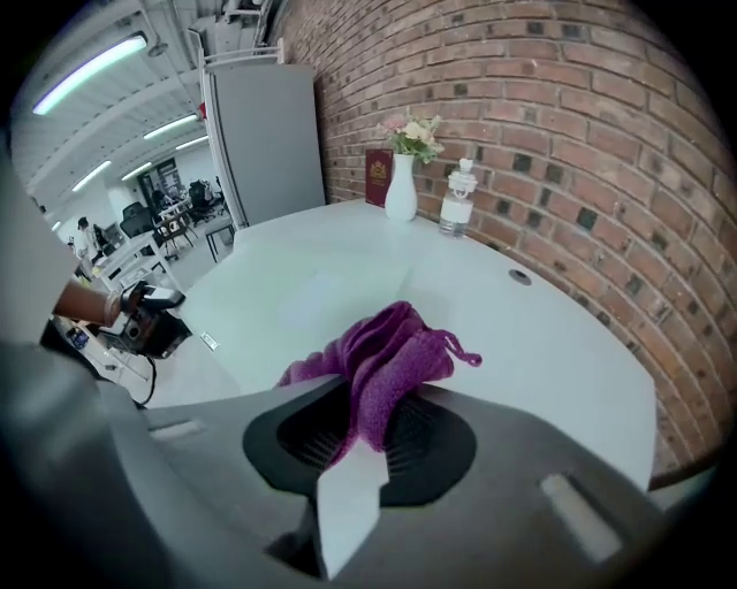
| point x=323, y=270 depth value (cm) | 35.2 |
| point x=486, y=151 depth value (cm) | 31.7 |
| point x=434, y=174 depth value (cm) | 47.3 |
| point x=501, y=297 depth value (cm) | 27.9 |
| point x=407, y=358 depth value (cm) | 8.2 |
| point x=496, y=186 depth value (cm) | 34.3 |
